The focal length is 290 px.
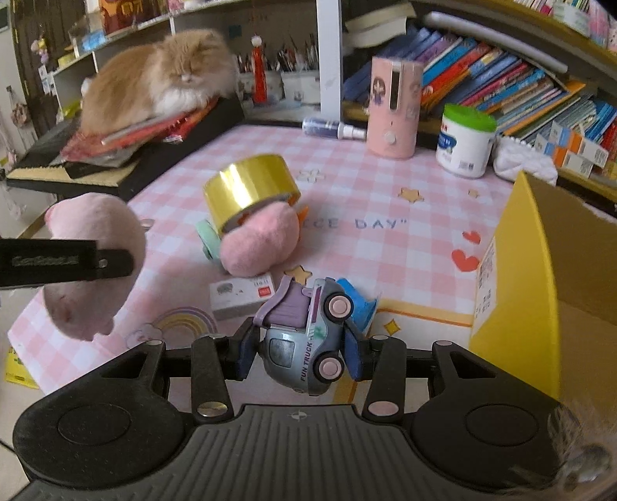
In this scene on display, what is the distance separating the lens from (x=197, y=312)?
243 mm

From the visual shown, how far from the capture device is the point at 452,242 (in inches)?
12.04

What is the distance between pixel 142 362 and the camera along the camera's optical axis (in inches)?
2.93

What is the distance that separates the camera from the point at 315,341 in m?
0.117

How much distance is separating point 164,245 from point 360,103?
48.4 cm

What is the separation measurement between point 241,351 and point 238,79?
0.776 metres

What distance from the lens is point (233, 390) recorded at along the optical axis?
19.2 cm

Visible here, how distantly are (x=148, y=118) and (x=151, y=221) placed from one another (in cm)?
29.0

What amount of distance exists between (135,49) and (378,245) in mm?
674

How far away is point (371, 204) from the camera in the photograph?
35.9cm

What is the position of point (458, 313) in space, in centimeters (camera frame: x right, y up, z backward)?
(13.8, -5.6, -23.7)

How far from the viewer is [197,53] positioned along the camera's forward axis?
41.9cm

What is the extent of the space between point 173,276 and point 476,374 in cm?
27.9

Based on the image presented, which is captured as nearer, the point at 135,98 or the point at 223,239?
the point at 223,239

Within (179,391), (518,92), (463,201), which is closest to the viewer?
(179,391)

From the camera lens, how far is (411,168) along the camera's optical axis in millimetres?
434

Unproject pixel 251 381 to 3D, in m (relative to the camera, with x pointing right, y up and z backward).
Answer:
(-0.042, -0.096, -0.197)

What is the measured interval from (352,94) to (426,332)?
0.527 meters

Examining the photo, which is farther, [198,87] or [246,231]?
[198,87]

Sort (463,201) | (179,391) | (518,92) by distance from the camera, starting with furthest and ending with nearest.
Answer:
(518,92)
(463,201)
(179,391)

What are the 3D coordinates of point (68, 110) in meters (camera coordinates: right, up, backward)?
(-0.997, 0.599, -0.805)

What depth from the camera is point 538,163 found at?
0.369m
